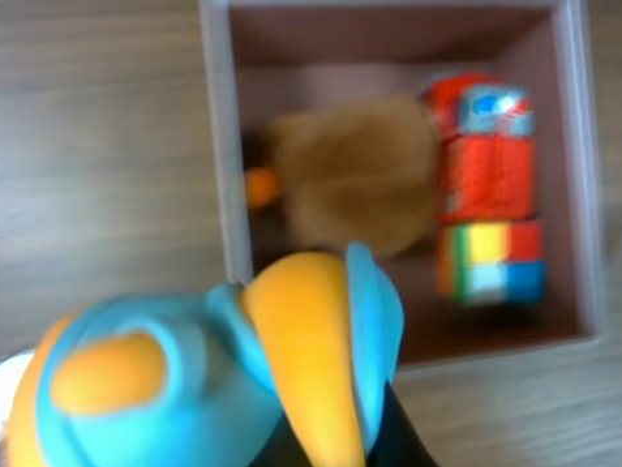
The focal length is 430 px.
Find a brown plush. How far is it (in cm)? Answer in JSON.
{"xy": [352, 151], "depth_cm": 21.9}
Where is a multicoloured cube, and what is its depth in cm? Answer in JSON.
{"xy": [492, 249], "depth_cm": 26.2}
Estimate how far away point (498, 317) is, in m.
0.31
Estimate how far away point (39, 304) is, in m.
0.27
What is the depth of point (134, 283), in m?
0.28
